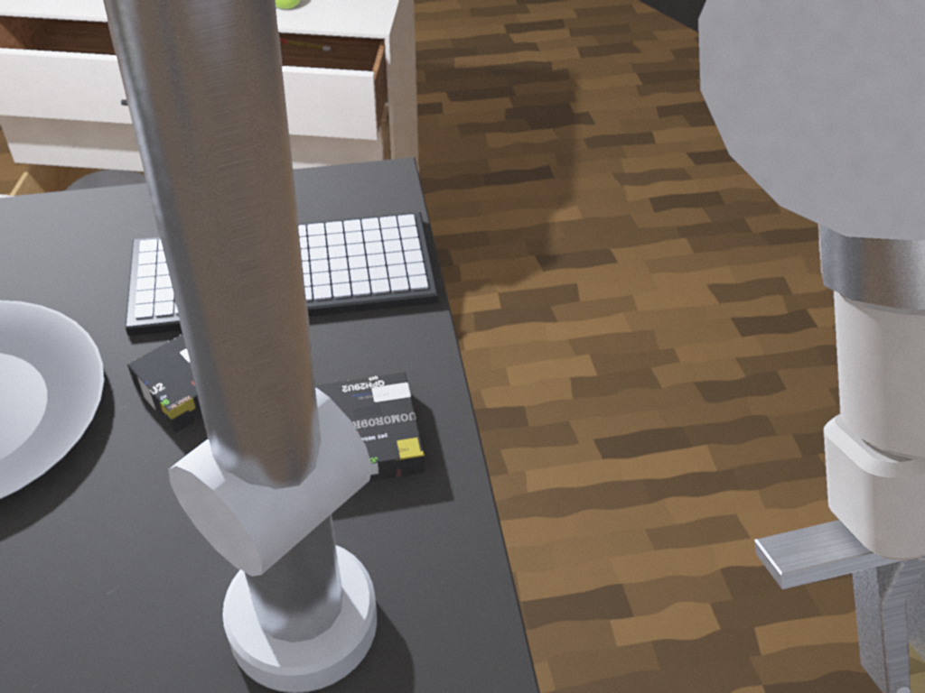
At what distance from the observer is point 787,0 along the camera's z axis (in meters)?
0.239

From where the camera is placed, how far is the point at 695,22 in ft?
10.311

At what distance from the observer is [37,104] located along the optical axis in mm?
1832

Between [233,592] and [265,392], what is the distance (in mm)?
287

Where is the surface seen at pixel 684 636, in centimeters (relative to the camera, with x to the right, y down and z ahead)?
(38.2, 50.1, 178.4)

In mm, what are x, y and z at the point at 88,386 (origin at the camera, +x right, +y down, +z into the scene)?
(-335, 36, 927)

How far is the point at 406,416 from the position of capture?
895mm

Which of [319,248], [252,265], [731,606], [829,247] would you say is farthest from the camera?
[731,606]

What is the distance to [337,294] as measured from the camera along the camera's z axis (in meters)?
1.011

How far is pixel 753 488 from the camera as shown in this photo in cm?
199.8

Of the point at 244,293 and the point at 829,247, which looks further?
the point at 244,293

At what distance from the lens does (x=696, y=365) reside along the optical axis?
2215 millimetres

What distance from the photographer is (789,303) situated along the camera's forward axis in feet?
7.704

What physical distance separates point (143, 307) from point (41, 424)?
150 mm

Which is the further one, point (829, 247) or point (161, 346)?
point (161, 346)

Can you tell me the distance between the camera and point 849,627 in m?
1.798

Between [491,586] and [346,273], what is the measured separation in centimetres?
36.8

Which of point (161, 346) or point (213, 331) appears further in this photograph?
point (161, 346)

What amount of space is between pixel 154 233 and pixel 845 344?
0.921 meters

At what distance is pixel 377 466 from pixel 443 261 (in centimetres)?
160.0

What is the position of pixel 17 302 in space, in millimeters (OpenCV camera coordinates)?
(-428, -42, 994)

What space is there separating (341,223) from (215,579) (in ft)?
1.375

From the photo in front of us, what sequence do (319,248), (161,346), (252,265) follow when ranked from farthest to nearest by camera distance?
(319,248) → (161,346) → (252,265)
